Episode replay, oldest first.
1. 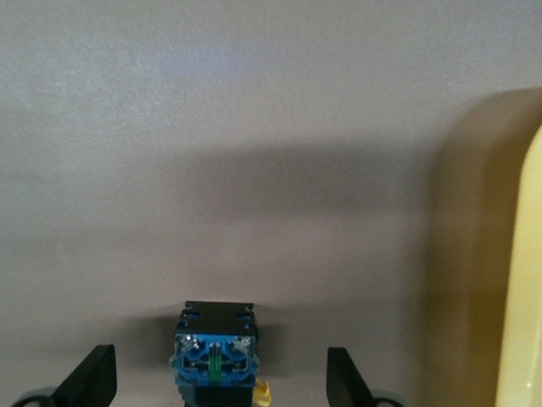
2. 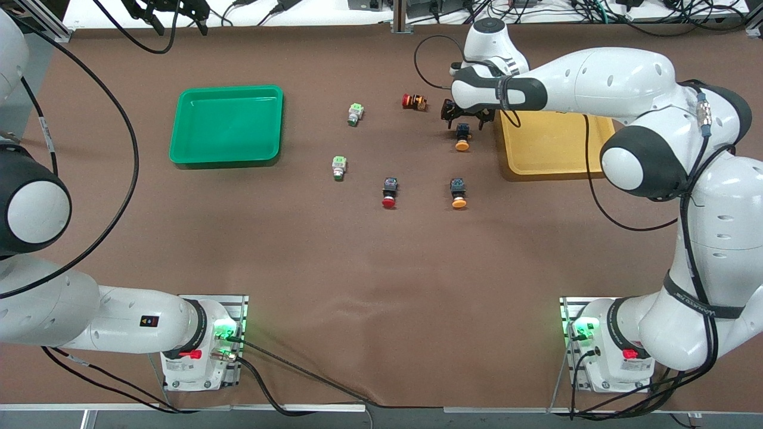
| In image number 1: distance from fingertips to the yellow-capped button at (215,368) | 2.0 cm |
